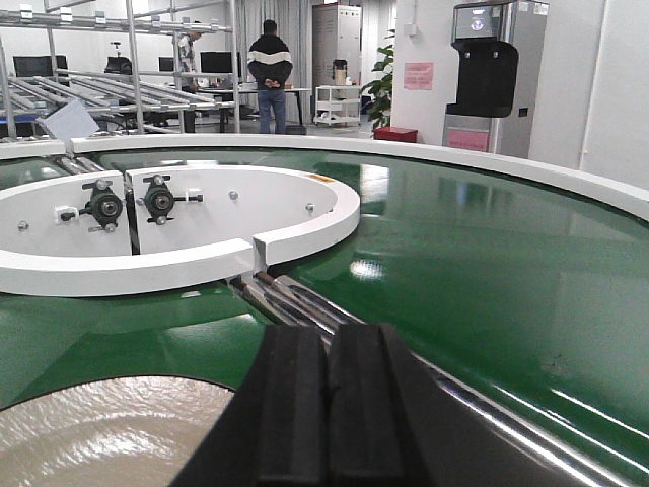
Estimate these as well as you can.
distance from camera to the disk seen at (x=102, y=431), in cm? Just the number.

31.1

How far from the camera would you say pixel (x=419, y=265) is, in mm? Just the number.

675

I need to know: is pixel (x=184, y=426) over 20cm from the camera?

yes

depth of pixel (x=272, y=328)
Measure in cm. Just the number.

11.2

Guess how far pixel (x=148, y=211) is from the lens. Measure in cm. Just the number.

103.7

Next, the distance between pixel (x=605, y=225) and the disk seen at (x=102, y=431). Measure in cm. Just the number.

82.6

